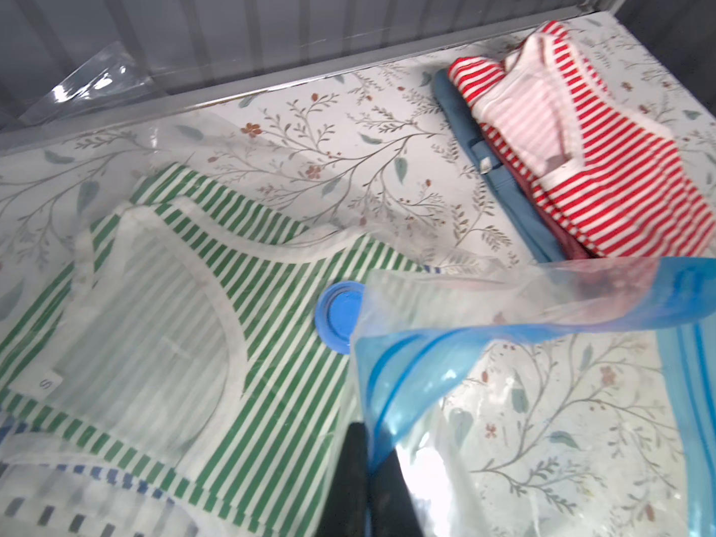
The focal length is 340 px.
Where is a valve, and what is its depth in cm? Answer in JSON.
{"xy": [338, 322], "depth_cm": 26.0}
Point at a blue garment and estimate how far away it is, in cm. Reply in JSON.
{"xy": [500, 180], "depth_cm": 34.3}
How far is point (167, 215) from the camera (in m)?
0.271
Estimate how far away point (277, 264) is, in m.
0.276
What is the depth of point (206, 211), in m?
0.292
